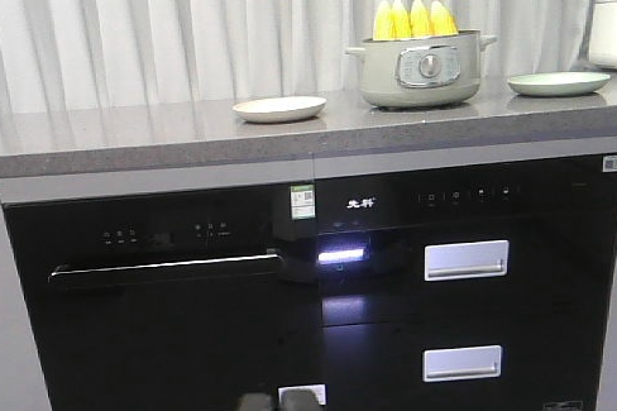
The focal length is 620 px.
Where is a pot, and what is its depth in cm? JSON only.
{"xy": [433, 70], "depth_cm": 117.3}
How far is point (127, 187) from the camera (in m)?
1.156
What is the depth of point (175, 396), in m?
1.329
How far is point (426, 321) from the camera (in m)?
1.284
